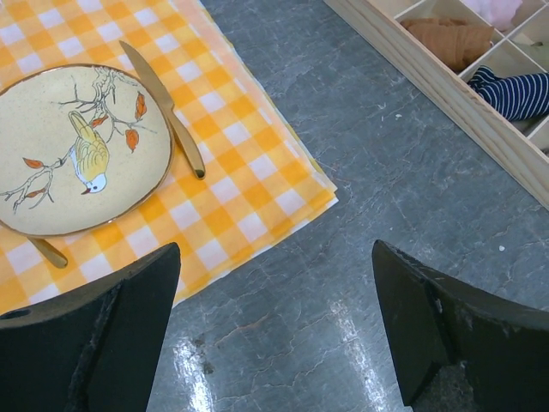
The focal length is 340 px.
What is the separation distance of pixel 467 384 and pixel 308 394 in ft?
0.924

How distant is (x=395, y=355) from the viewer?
0.397 ft

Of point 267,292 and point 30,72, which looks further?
point 30,72

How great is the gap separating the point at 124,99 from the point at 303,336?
32.5cm

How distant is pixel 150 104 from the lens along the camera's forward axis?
14.68 inches

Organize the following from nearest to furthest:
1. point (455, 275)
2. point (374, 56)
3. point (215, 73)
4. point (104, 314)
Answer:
point (104, 314)
point (455, 275)
point (215, 73)
point (374, 56)

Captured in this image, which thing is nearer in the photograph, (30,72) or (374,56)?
(30,72)

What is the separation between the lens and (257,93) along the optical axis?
1.360 feet

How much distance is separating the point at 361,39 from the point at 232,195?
0.299m

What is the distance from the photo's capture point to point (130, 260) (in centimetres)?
33.4

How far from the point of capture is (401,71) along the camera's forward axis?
46.0 centimetres

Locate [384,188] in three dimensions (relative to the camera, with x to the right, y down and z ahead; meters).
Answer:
(0.125, -0.023, 0.399)

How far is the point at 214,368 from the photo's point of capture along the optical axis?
316mm

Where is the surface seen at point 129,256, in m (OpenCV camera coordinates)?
(-0.149, 0.049, 0.335)

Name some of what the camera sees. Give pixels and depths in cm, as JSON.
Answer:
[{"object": "gold knife", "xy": [163, 107], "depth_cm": 39.3}, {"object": "bird-painted plate", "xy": [43, 112], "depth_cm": 36.5}, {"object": "orange checked cloth", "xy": [249, 197], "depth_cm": 36.9}]

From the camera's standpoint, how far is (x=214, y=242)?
13.67 inches

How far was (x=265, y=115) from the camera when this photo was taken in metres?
0.405

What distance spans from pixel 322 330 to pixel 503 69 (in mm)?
426
